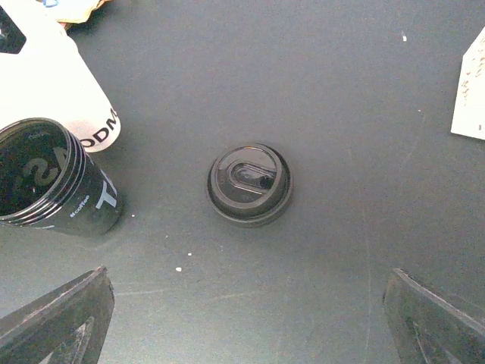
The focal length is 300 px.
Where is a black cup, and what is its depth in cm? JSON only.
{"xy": [54, 189], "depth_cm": 21.3}
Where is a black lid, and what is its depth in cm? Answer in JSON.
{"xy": [250, 181], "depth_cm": 28.5}
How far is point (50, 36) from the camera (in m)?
0.243
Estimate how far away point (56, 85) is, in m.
0.260
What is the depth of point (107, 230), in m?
0.315
